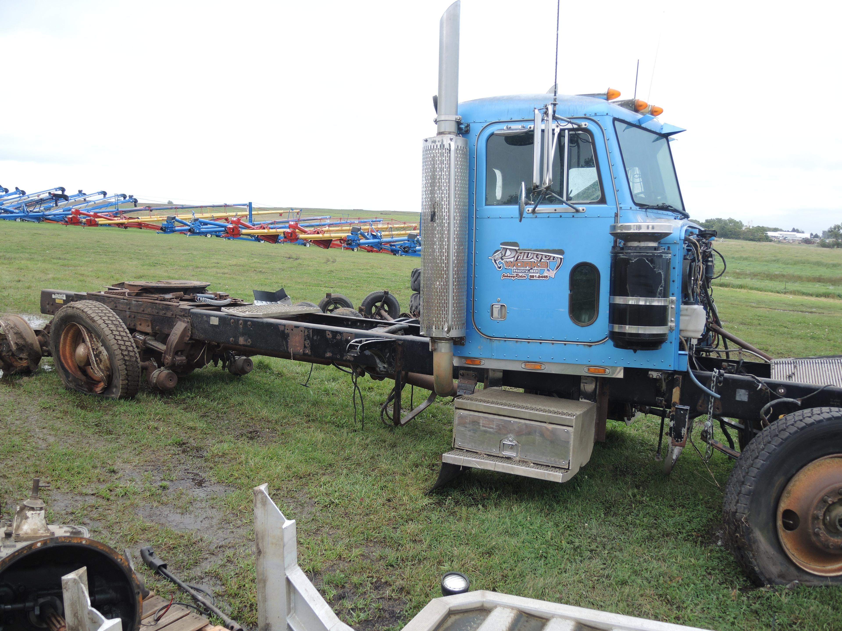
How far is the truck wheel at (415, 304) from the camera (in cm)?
869.5
